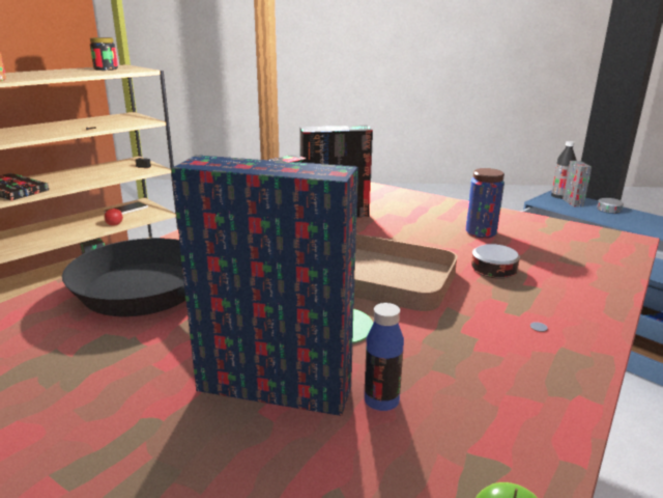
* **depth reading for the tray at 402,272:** 102 centimetres
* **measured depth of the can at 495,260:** 100 centimetres
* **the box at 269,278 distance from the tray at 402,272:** 45 centimetres
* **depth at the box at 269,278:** 62 centimetres
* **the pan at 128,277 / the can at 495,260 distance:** 66 centimetres
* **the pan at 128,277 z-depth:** 99 centimetres
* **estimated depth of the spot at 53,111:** 224 centimetres
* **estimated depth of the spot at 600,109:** 260 centimetres
